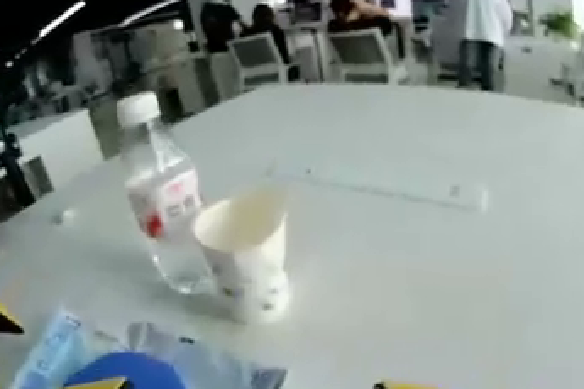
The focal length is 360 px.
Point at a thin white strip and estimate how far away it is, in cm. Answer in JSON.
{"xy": [77, 5], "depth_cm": 420.7}
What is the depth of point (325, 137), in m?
0.592
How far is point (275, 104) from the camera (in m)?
0.874
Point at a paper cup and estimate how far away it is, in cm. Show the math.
Location: (242, 229)
Opposite edges: (238, 197), (245, 322)
Apparent span = √((245 - 238)² + (322 - 197)²) = 125 px
Physical span ≈ 9.8 cm
Depth = focal length × physical span / apparent span = 360 × 9.8 / 125 = 28.2 cm
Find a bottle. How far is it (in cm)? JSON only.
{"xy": [163, 178], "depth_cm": 26.2}
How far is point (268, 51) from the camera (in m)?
2.776
